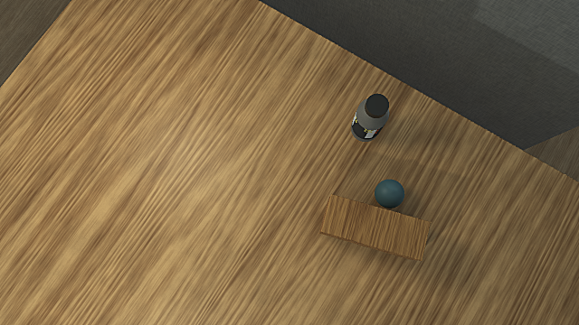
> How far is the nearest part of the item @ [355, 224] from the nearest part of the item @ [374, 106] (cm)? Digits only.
10.2
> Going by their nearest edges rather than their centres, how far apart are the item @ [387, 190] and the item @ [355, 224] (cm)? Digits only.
0.9
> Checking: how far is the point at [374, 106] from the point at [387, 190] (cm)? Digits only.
12.5
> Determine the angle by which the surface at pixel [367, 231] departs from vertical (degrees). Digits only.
90
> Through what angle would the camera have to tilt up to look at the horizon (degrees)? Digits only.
78
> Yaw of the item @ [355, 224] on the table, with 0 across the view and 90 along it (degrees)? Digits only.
16
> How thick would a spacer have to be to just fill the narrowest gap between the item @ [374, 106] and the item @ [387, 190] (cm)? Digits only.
6.6
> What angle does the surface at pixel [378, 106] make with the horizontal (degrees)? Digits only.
0
